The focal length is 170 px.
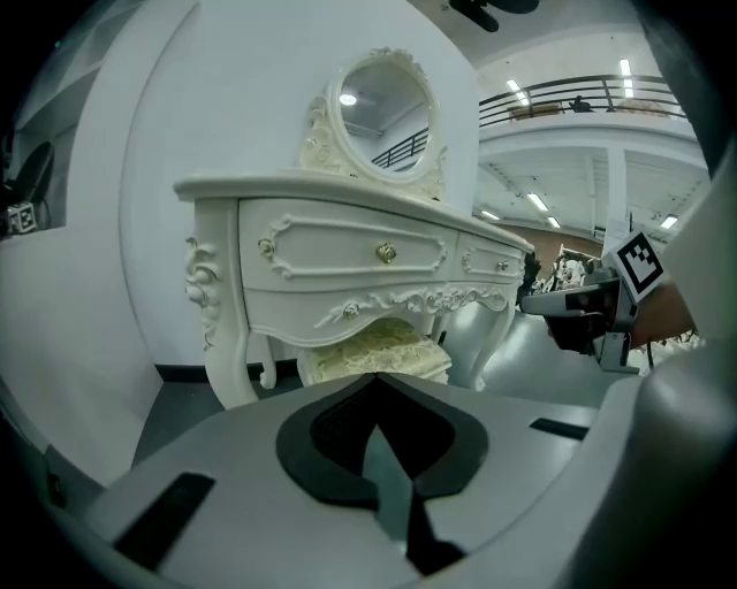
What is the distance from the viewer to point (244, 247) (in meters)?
0.19

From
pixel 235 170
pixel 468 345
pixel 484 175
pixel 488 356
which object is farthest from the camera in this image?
pixel 484 175

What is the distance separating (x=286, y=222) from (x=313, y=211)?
0.115 ft

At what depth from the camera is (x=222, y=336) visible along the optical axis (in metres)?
0.21

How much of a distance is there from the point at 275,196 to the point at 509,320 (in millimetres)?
844

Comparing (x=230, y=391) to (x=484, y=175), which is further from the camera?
(x=484, y=175)

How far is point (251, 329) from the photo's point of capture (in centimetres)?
23.3

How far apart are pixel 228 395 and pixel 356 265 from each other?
0.31 meters

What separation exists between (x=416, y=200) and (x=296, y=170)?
17.7 centimetres

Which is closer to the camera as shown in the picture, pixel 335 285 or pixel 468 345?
pixel 335 285

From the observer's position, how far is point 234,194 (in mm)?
156

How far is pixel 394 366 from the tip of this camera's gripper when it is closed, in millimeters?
272

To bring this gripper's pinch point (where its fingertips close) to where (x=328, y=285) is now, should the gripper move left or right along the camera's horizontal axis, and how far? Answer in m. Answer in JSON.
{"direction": "left", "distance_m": 0.065}

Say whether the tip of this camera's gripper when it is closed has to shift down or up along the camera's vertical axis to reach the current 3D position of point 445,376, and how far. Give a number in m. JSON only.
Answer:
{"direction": "down", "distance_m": 0.181}

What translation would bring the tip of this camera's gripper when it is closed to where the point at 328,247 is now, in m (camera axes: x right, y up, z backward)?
(-0.061, 0.111, -0.103)

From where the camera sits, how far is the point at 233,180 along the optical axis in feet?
0.47

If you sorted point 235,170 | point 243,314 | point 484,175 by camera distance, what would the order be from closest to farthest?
point 235,170 < point 243,314 < point 484,175

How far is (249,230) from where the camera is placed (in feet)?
0.59

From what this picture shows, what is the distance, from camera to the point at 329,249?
21.5 centimetres

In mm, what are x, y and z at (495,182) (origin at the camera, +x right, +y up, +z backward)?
(2610, 2319, -2805)

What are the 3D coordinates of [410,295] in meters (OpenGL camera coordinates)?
(0.077, -0.004, -0.330)

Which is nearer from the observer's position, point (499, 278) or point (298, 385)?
point (499, 278)

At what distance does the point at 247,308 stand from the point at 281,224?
13.3cm

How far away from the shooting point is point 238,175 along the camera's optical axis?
0.475 feet

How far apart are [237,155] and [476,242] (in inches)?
28.65

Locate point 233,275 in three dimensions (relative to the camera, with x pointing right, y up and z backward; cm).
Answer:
(-18.2, 2.3, -19.5)

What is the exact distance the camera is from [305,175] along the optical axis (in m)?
0.17
